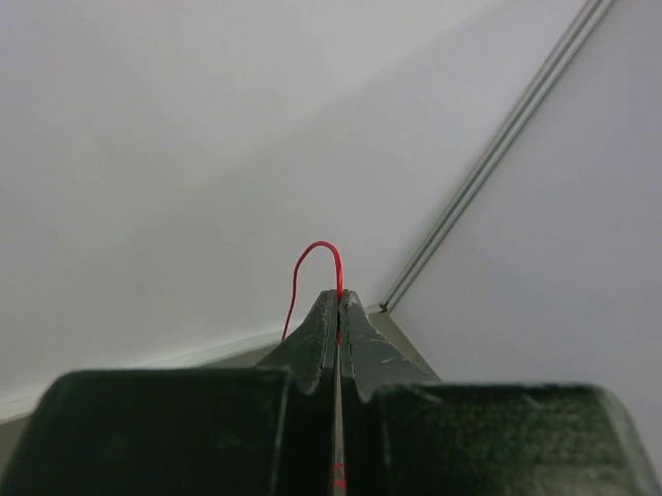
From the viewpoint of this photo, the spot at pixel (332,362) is 84 millimeters away.
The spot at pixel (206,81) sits 423 millimeters from the camera.
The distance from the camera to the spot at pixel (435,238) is 956 millimeters.
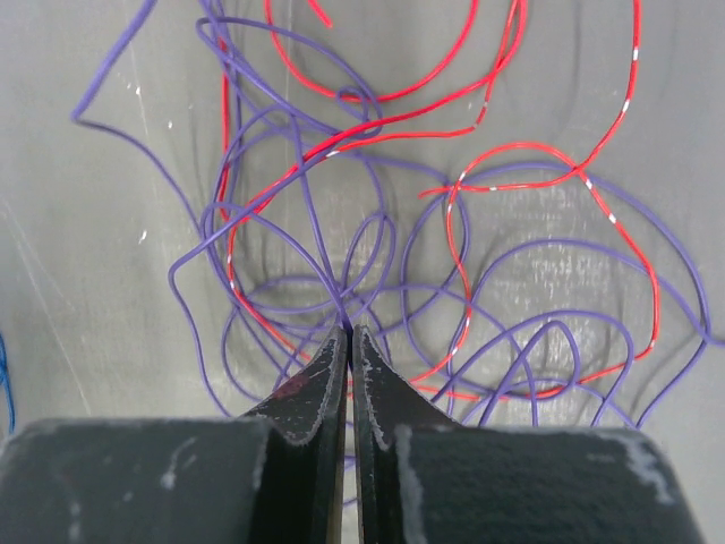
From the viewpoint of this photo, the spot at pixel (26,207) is 221 millimeters away.
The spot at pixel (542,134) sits 170 millimeters from the camera.
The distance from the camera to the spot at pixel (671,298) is 174 millimeters.
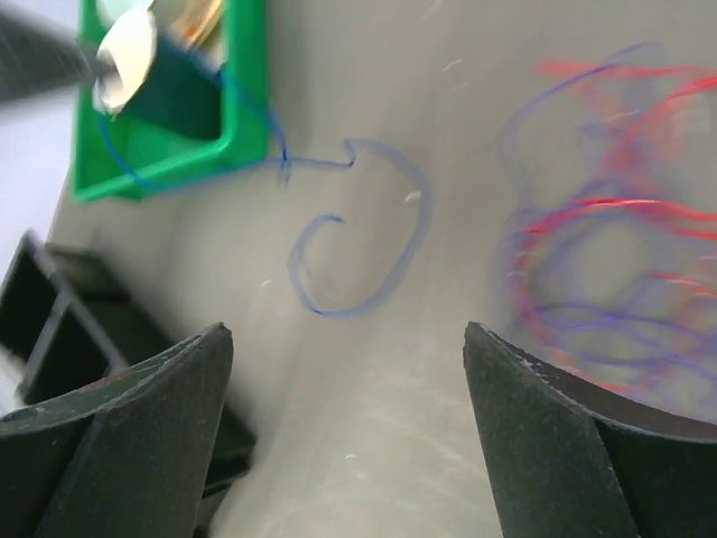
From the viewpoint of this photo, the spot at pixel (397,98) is 362 millimeters away.
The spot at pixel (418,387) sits 325 millimeters from the camera.
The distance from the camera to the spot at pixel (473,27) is 336 millimeters.
